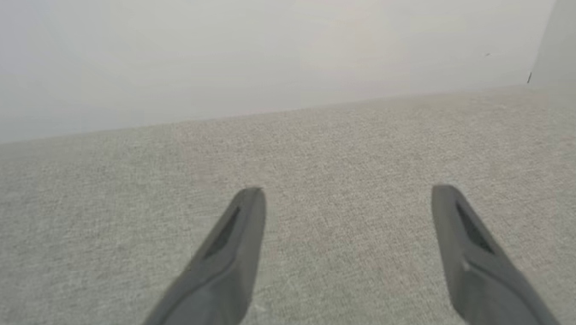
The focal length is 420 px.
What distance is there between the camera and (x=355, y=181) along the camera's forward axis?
24.9cm

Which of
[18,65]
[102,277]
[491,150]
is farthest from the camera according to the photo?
[18,65]

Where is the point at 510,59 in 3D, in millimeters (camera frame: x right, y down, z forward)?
(341, -157, 598)

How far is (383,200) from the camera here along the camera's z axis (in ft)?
0.76

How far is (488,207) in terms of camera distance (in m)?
0.22

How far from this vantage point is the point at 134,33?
1.479ft

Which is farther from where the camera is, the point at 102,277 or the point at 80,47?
the point at 80,47

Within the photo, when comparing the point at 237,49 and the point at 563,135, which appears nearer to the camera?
the point at 563,135

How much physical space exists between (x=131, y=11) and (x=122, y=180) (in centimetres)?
24.6

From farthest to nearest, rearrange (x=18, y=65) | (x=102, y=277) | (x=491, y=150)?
(x=18, y=65) > (x=491, y=150) > (x=102, y=277)

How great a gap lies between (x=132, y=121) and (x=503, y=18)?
50.6cm

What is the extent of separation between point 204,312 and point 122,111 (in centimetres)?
46.0

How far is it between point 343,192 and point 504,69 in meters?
0.50

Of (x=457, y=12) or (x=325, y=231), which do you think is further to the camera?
(x=457, y=12)

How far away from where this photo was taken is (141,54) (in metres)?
0.47

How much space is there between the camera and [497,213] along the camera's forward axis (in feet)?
0.72

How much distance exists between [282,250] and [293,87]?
351 mm

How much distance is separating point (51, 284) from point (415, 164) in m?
0.20

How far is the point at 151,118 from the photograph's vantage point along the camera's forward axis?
0.51 metres

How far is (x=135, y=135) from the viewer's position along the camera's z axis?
0.31 meters

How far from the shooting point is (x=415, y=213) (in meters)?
0.22

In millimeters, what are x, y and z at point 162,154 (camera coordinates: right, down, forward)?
(-78, -6, 284)

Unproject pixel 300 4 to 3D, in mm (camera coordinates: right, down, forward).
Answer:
(15, -179, 472)
